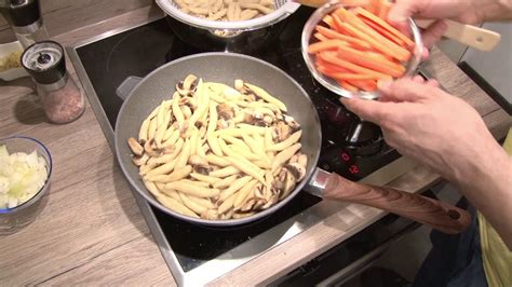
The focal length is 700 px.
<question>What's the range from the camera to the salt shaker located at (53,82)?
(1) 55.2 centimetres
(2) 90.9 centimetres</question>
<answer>(2) 90.9 centimetres</answer>
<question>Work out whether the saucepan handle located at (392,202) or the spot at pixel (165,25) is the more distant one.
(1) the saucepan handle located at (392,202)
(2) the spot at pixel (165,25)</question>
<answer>(2) the spot at pixel (165,25)</answer>
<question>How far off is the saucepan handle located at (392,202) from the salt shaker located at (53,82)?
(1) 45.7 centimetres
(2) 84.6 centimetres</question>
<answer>(1) 45.7 centimetres</answer>
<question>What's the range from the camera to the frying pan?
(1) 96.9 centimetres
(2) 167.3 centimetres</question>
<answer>(1) 96.9 centimetres</answer>
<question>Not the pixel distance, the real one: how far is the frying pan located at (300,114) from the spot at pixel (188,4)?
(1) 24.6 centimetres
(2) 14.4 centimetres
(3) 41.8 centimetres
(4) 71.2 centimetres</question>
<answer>(1) 24.6 centimetres</answer>
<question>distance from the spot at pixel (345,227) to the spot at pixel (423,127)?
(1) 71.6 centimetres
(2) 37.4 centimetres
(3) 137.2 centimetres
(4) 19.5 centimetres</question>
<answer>(4) 19.5 centimetres</answer>
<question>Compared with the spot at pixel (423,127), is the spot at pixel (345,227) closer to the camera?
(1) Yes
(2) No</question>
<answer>(2) No</answer>
